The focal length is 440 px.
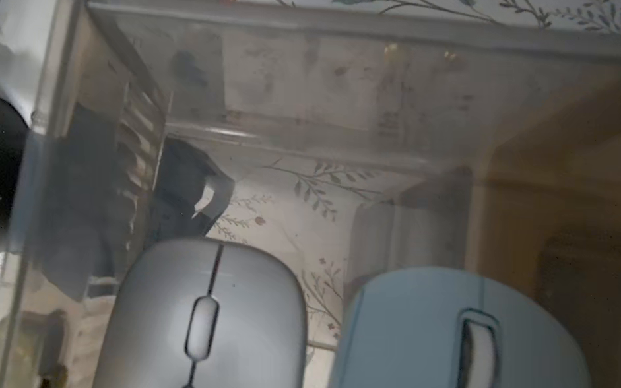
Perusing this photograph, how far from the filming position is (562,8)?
350 millimetres

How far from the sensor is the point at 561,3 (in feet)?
1.148

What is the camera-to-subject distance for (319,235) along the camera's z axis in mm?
300

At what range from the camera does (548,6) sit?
0.348 metres

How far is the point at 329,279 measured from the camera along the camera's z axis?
0.971 feet

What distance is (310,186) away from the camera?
30.4cm

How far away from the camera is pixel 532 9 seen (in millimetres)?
347
